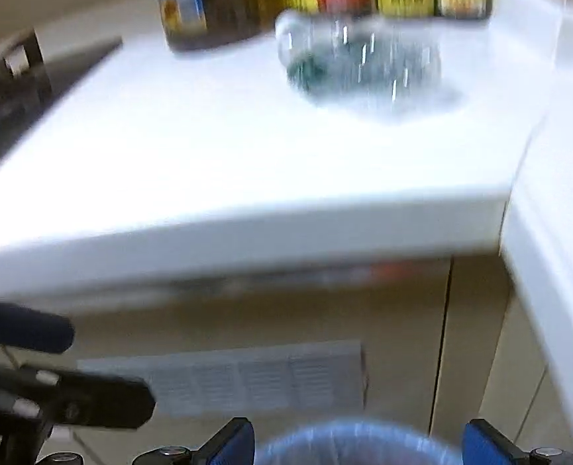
- Find the depth of pixel (502,333).
(A) 17cm
(B) 33cm
- (B)
- Find the depth of pixel (217,321).
(A) 18cm
(B) 33cm
- (B)
- Find the depth of pixel (393,86).
(A) 18cm
(B) 33cm
- (B)
- Find the depth of pixel (225,415).
(A) 40cm
(B) 17cm
(C) 27cm
- (A)
- Find the depth of pixel (84,209).
(A) 28cm
(B) 99cm
(C) 53cm
- (A)
- Find the depth of pixel (93,243).
(A) 16cm
(B) 26cm
(C) 9cm
- (B)
